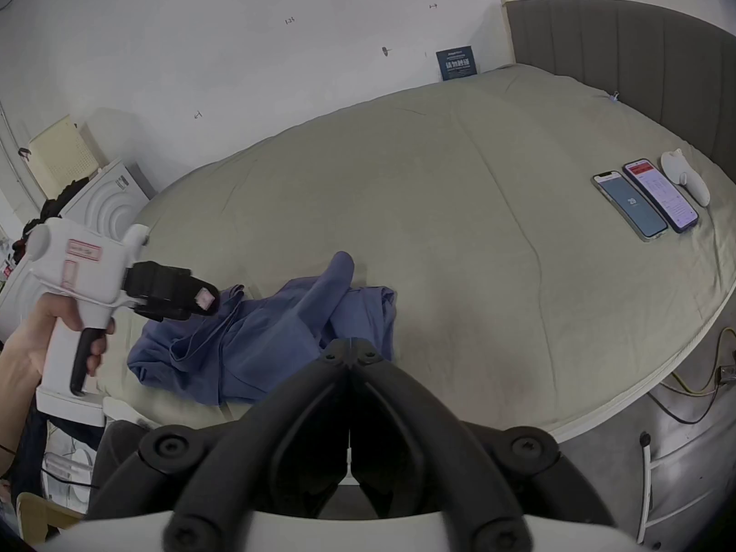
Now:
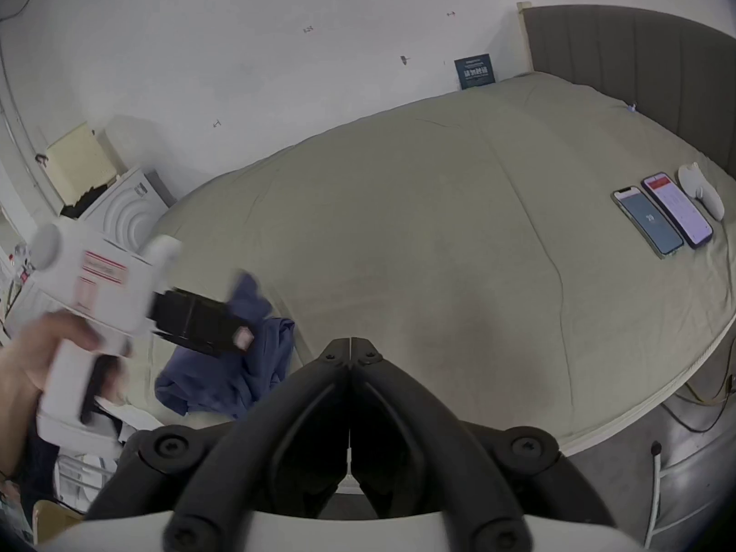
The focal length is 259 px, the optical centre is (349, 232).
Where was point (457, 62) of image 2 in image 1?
[438, 54]
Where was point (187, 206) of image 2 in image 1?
[167, 197]
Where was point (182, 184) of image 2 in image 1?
[163, 176]
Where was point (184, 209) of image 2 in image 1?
[164, 200]
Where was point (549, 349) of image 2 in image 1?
[528, 331]
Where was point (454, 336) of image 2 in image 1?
[428, 318]
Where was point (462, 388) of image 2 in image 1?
[437, 371]
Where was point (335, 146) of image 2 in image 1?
[315, 136]
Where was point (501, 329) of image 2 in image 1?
[476, 311]
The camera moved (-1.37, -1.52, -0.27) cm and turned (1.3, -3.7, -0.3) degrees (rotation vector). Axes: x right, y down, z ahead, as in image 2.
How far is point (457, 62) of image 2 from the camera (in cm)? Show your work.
In image 1: (438, 54)
Lens distortion: too large to triangulate
Depth by eye ≈ 93.0 cm
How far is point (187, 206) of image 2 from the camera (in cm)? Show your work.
In image 1: (167, 197)
Lens distortion: too large to triangulate
Depth by eye ≈ 109.9 cm
